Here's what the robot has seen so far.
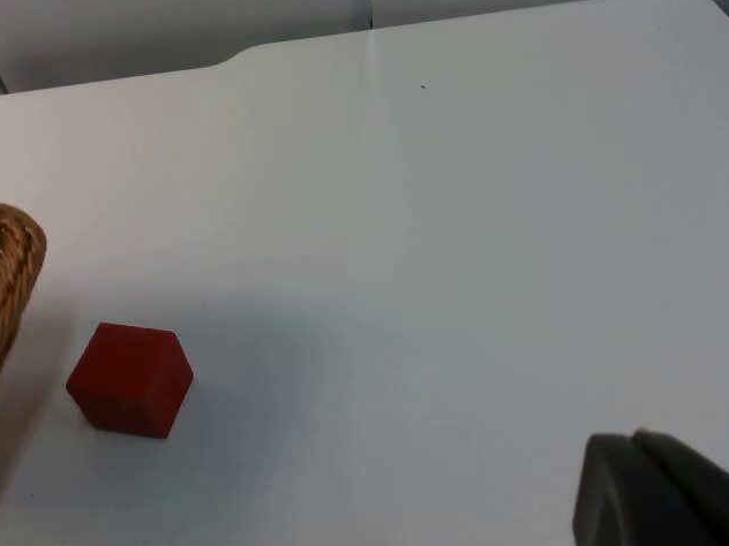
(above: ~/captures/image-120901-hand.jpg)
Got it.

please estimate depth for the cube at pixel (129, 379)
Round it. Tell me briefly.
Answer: 40 cm from the camera.
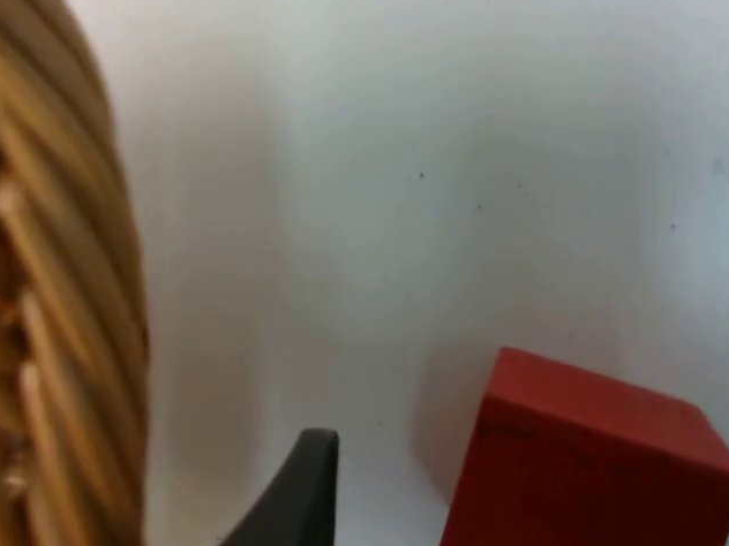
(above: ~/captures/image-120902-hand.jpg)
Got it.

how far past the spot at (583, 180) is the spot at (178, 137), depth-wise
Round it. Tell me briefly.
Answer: 3 cm.
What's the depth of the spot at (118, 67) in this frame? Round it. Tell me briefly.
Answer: That's 19 cm.
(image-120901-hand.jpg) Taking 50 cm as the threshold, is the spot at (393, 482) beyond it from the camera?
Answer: No.
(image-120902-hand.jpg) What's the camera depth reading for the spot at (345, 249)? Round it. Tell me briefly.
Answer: It's 18 cm away.
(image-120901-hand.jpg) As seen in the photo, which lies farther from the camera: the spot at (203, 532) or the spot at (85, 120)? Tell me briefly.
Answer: The spot at (85, 120) is the farther one.
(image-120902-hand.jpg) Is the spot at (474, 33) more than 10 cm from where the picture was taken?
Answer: Yes.
